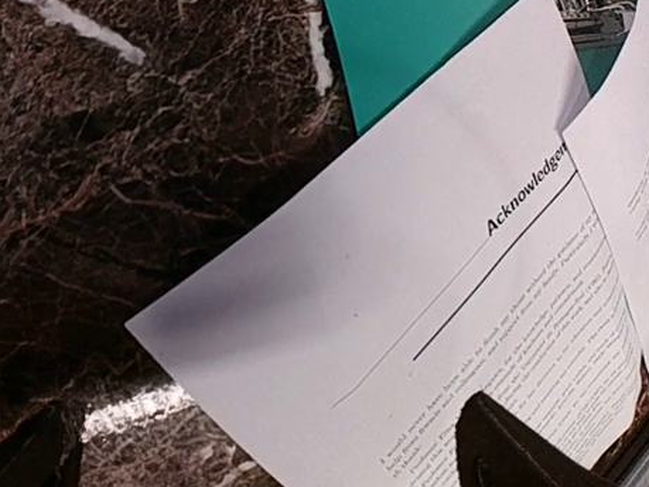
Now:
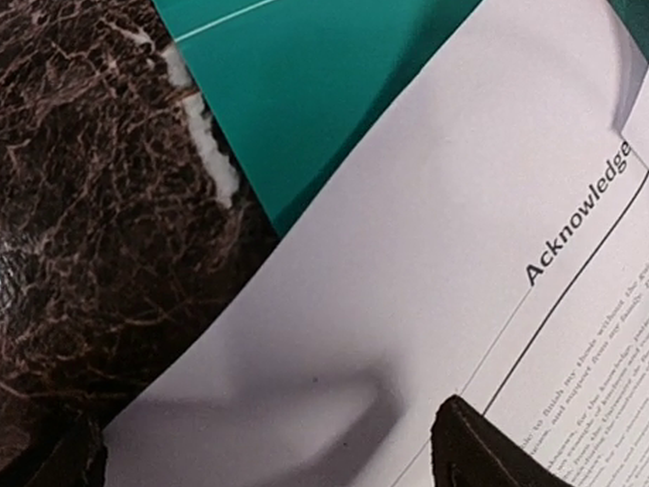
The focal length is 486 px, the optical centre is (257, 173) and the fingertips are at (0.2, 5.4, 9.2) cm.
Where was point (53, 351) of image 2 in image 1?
[167, 166]
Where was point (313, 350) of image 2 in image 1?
[353, 232]
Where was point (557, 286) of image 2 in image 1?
[505, 242]
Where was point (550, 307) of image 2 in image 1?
[499, 257]
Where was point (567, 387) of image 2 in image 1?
[502, 327]
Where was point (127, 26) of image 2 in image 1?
out of view
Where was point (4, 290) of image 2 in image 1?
[143, 106]
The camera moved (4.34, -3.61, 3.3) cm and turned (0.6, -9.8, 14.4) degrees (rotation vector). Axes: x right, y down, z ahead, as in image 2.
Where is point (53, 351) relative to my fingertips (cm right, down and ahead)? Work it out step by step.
In image 1: (167, 166)
Lens distortion: too large to triangulate
Depth ≈ 9.5 cm
Right of the camera ≈ -4.5 cm
Down from the camera ≈ 3.9 cm
Offset = (right, down, depth) − fingertips = (-4.5, 3.9, 9.5) − (0.2, 5.4, 9.2) = (-4.7, -1.5, 0.3) cm
Would the fingertips close on that exact spot? maybe
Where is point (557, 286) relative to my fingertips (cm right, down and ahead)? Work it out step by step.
In image 1: (505, 242)
Lens distortion: too large to triangulate
Depth ≈ 11.9 cm
Right of the camera ≈ 8.7 cm
Down from the camera ≈ 3.3 cm
Offset = (right, down, depth) − fingertips = (8.7, 3.3, 11.9) − (0.2, 5.4, 9.2) = (8.5, -2.1, 2.7) cm
Would the fingertips close on that exact spot? no
